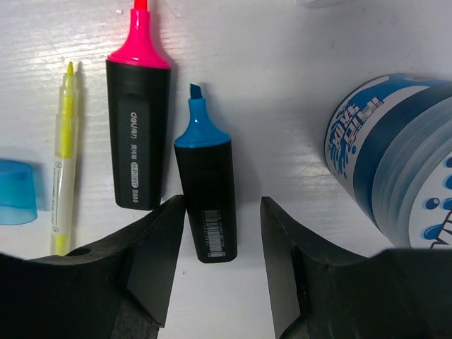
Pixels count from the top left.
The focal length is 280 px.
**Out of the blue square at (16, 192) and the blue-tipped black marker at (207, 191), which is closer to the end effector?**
blue-tipped black marker

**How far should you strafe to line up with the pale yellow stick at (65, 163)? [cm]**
left: 8.0

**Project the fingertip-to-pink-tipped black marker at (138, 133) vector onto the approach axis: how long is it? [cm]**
1.2

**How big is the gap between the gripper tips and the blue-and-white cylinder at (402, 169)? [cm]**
9.0

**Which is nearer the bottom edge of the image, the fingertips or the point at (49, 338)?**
the point at (49, 338)

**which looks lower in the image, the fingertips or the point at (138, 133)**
the fingertips

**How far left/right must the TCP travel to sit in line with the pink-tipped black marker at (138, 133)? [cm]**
left: 3.7

